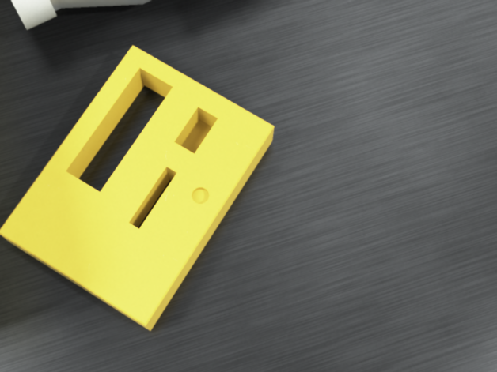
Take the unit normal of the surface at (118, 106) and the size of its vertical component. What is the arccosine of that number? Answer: Roughly 90°.
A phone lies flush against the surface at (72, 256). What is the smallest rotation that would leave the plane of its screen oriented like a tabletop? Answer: Roughly 0°.
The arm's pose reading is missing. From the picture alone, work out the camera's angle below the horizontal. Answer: Roughly 73°.
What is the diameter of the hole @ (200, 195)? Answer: Roughly 7 mm.
